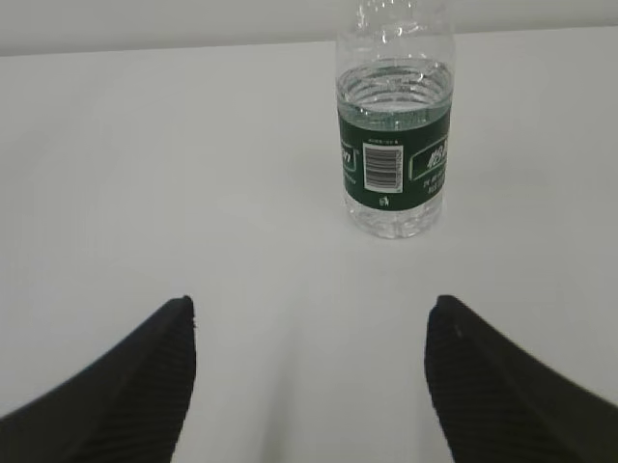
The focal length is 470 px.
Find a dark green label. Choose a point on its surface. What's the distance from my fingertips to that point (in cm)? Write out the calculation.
Where the fingertips would meet: pixel (306, 313), depth ~ 12.1 cm
Dark green label: pixel (393, 169), depth ~ 25.0 cm
Forward = object depth - fingertip depth = 25.0 - 12.1 = 12.9 cm
Right of the fingertips ~ 4.5 cm
Down from the fingertips ~ -4.9 cm
Total distance = sqrt(forward**2 + right**2 + down**2) = sqrt(12.9**2 + 4.5**2 + (-4.9)**2) = 14.5 cm
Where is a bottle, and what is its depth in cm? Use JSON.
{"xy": [396, 43], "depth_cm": 21.5}
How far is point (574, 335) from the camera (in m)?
0.22
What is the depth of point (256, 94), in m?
0.44
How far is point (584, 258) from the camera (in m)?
0.26
